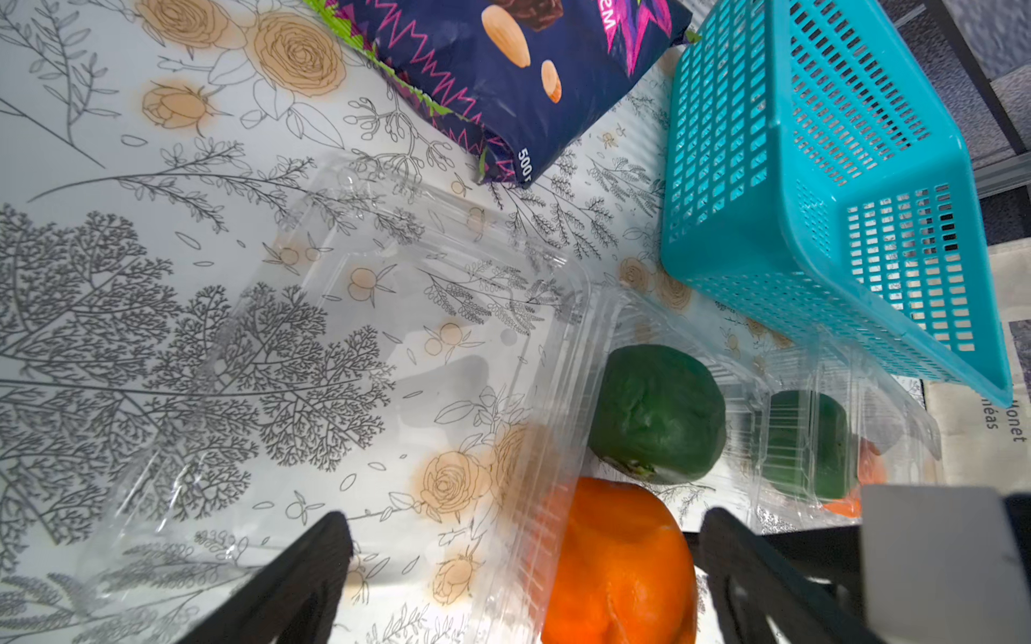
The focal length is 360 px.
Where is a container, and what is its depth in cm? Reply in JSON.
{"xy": [821, 222], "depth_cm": 40.8}
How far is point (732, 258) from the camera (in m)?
0.212
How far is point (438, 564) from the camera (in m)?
0.165
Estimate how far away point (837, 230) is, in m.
0.418
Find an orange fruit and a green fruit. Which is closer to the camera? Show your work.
Orange fruit: pixel (624, 598), depth ≈ 13.8 cm
Green fruit: pixel (660, 414), depth ≈ 16.6 cm
Comparison: 13.8 < 16.6
Closer to the camera: orange fruit
